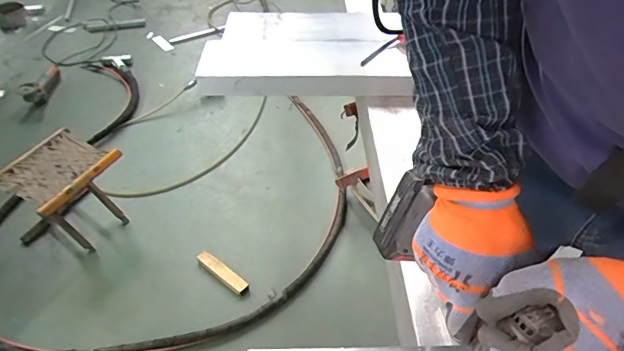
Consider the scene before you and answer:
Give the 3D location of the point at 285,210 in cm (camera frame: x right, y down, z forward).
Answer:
(-8.8, 11.5, 143.1)

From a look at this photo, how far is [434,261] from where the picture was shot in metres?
0.40

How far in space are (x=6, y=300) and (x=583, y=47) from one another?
4.578 feet

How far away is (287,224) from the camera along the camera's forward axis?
138.6cm

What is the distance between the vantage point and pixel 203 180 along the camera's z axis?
1506mm

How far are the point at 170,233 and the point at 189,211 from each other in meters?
0.10

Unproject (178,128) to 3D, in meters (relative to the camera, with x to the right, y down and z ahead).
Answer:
(-0.518, -0.183, 1.707)

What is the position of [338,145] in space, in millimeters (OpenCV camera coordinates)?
(98, -112, 1648)

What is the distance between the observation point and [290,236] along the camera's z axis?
1342 millimetres

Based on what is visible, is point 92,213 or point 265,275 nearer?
point 265,275

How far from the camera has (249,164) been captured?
157.7 cm

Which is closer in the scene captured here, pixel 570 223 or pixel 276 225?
pixel 570 223

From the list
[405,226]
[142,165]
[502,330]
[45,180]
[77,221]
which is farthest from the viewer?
[142,165]

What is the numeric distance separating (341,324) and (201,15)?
72.92 inches

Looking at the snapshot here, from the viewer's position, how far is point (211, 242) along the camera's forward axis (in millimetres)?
1327

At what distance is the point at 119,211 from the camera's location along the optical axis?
53.92 inches

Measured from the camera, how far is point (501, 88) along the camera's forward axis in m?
0.36

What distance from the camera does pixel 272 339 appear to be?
111.1 centimetres

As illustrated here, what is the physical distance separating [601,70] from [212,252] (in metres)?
1.15

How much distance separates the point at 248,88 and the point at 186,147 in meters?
0.77

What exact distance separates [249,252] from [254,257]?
2.9 centimetres

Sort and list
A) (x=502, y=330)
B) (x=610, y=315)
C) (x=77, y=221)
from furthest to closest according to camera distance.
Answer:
(x=77, y=221), (x=502, y=330), (x=610, y=315)

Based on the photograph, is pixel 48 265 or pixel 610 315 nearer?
pixel 610 315
